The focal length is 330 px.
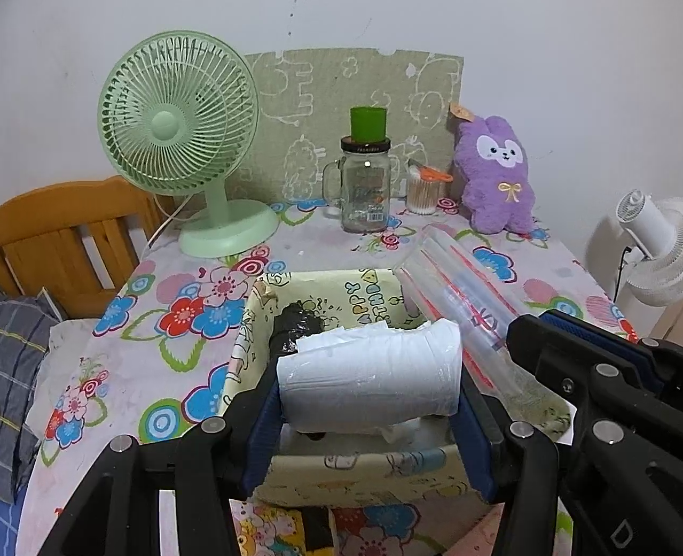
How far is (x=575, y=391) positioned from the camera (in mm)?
70

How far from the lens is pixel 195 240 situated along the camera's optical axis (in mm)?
470

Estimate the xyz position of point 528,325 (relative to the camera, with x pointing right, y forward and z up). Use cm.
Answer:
(6.3, 9.7, -1.6)

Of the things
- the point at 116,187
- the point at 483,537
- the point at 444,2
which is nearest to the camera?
the point at 483,537

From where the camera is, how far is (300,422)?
0.320 feet

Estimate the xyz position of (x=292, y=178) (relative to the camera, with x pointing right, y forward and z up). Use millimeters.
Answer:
(-93, 588, 184)

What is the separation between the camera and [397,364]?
0.314 feet

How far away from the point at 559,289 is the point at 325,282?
328mm

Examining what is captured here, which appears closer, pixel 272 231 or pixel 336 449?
pixel 336 449

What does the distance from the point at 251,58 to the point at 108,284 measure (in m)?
0.64

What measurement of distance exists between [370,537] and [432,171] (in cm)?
49.3

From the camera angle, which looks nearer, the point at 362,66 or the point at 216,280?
the point at 216,280

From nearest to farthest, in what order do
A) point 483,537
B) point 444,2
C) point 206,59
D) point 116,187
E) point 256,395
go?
1. point 256,395
2. point 483,537
3. point 206,59
4. point 444,2
5. point 116,187

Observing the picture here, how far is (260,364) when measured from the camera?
215 mm

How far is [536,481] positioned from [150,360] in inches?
14.10

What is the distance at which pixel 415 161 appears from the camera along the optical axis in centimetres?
56.7

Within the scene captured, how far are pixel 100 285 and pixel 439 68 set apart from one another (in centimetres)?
91.8

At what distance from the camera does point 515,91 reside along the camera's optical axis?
0.48 m

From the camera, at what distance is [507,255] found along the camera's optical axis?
1.448 ft

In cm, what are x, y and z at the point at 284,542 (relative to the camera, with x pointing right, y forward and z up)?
(-3.9, 15.4, -16.4)

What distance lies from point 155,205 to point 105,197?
5.24 inches

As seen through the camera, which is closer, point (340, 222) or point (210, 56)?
point (210, 56)

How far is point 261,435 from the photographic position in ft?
0.26
